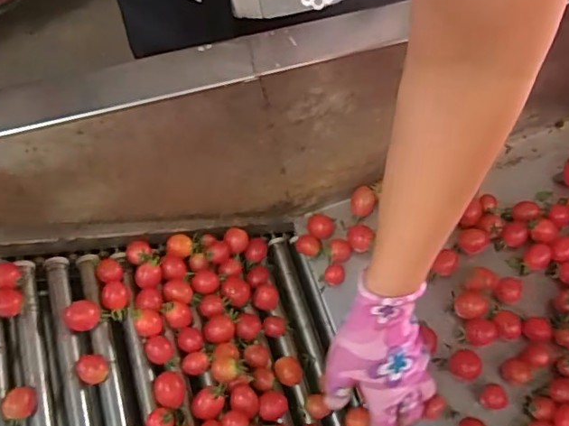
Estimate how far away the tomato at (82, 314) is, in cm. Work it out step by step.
Opposite edges: (63, 315), (100, 315)
Physical size ≈ 3.6 cm
Size in pixels = 100 − 63 = 37 px
Focal length ≈ 520 px
Distance from the camera = focal length × physical size / size in pixels = 520 × 3.6 / 37 = 50.6 cm
